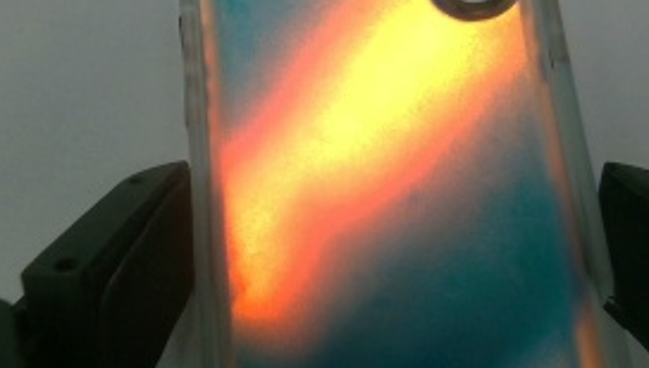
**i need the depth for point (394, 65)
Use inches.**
3.4

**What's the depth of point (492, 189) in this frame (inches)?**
3.3

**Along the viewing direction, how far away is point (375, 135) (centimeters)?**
8.5

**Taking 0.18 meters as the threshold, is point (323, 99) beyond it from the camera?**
no

